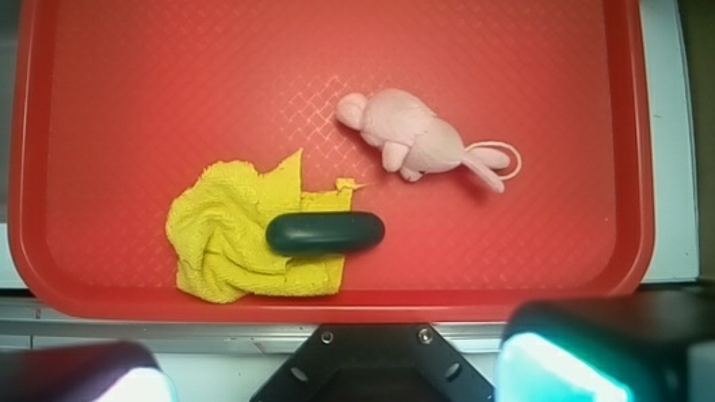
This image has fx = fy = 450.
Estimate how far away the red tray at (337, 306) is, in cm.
29.3
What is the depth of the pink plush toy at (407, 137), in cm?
26.8
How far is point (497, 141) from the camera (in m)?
0.293
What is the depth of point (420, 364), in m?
0.263
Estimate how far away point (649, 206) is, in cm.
28.0
